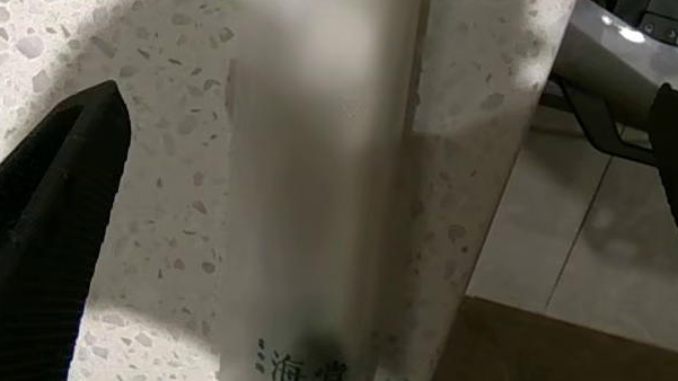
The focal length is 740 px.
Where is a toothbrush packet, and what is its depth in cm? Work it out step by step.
Location: (329, 105)
Edges: (231, 75), (409, 99)
Apparent span = sqrt((409 - 231)^2 + (99 - 75)^2) = 180 px
Physical span: about 3.9 cm
Distance from the camera = focal length * physical span / apparent span = 740 * 3.9 / 180 = 16.0 cm
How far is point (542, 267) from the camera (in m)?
1.121
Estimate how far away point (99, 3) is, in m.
0.161
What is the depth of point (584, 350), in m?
1.110
